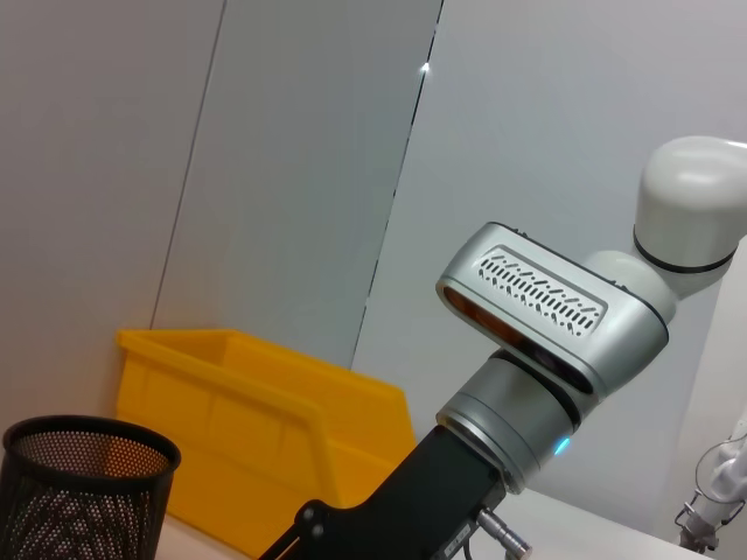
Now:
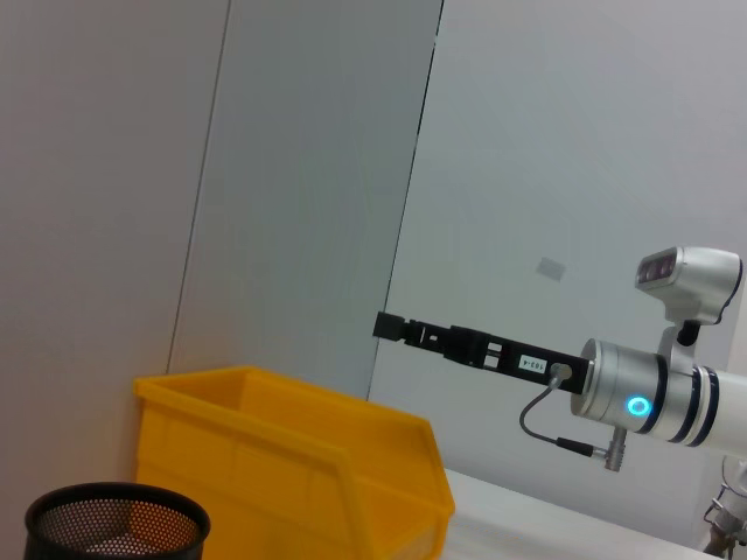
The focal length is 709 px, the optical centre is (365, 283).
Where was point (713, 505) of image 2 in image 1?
[685, 509]
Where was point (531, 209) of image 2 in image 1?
[520, 198]
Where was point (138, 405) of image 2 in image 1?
[120, 355]
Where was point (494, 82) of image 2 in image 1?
[491, 71]
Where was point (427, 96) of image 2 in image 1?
[425, 81]
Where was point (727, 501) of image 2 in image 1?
[699, 506]
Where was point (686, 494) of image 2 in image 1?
[652, 483]
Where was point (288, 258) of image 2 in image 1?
[277, 228]
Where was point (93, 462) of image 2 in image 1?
[74, 407]
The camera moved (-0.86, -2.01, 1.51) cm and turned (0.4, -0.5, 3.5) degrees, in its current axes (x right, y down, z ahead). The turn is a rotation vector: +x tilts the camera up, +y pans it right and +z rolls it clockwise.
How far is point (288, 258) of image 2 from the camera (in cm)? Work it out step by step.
In image 1: (277, 228)
Lens distortion: small
Corrected for the turn = (277, 228) rotated by (-0.4, 0.5, -3.5) degrees = (280, 238)
Shift in y = 238 − 258 = -20 px
Pixels from centre = 238 − 283 = -45 px
Depth = (focal length × move down − pixels from centre × move ahead) ÷ shift = (709 × (-2.01) − (-45) × 1.51) ÷ (-20) = (-1425.09 − (-67.95)) ÷ (-20) = -1357.14 ÷ (-20) = 67.9 cm
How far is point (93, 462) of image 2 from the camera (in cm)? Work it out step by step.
In image 1: (74, 407)
Lens distortion: small
Corrected for the turn = (74, 407) rotated by (-0.4, 0.5, -3.5) degrees = (89, 429)
Shift in y = 429 − 462 = -33 px
Pixels from centre = 429 − 283 = 146 px
Depth = (focal length × move down − pixels from centre × move ahead) ÷ shift = (709 × (-2.01) − 146 × 1.51) ÷ (-33) = (-1425.09 − 220.46) ÷ (-33) = -1645.55 ÷ (-33) = 49.9 cm
